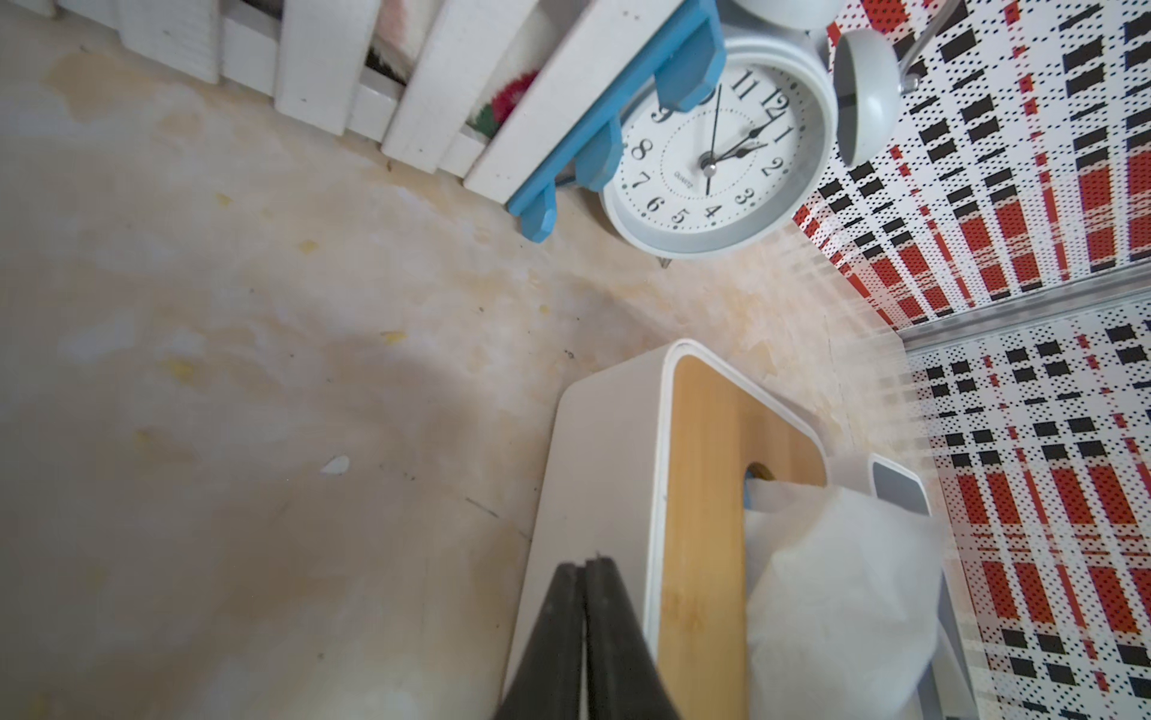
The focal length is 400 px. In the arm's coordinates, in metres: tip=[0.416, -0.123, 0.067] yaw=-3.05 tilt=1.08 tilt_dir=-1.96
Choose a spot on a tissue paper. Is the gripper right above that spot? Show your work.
Tissue paper: pixel (841, 592)
Going straight down, the gripper lands at: (472, 576)
Gap right in the picture ≈ 0.071 m
Gap up in the picture ≈ -0.004 m
Picture right, in the arm's axes = (cos(yaw), sin(yaw)) = (cos(-3.05), sin(-3.05)) = (-0.996, -0.091)
Picture up, in the arm's axes = (-sin(yaw), cos(yaw)) = (0.091, -0.996)
Move = gap right · picture right + gap up · picture up = 0.071 · (-0.996, -0.091) + (-0.004) · (0.091, -0.996) = (-0.071, -0.002) m
New position = tip + move = (0.416, -0.123) + (-0.071, -0.002) = (0.345, -0.125) m
Distance to move = √((-0.071)² + (-0.002)²) = 0.071 m
Lined up (within 0.02 m)? 0.071 ≥ 0.02, so no
